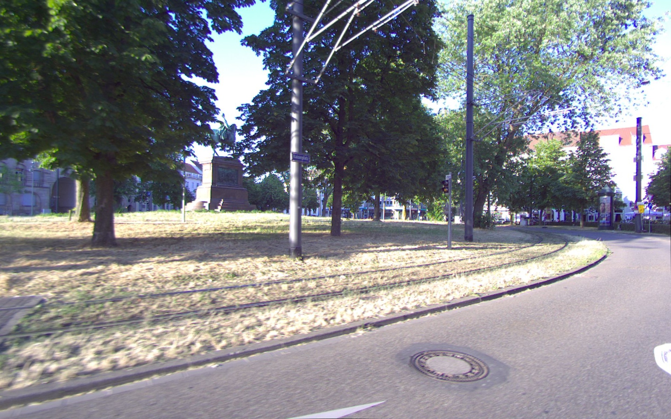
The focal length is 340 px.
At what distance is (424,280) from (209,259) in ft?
18.1

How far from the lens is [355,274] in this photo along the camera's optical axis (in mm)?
8382

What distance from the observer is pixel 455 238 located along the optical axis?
1756cm

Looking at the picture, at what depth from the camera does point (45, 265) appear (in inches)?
293

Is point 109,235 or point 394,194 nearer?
point 109,235

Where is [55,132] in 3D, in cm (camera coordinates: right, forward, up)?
(-680, 827, 185)

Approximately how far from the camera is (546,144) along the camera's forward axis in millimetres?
53035

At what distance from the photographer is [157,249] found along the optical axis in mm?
10042

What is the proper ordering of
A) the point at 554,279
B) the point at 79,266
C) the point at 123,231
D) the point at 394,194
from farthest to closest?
1. the point at 394,194
2. the point at 123,231
3. the point at 554,279
4. the point at 79,266

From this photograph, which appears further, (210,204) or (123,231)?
(210,204)

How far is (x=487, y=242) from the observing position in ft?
56.4

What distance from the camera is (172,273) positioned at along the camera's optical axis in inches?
300

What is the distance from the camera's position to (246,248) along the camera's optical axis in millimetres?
10890

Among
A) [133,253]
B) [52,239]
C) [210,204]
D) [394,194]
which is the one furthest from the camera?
[210,204]

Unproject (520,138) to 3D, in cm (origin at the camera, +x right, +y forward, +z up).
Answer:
(1413, 2663, 551)

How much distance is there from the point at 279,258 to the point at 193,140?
169 inches

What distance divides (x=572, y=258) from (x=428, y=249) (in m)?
4.94

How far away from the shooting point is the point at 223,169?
38234 millimetres

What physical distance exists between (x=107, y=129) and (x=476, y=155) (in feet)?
79.9

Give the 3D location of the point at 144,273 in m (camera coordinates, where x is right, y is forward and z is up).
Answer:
(-4.14, 7.37, -1.26)

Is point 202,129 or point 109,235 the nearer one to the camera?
point 109,235

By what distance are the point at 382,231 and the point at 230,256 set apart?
406 inches

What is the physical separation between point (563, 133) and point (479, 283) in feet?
76.3
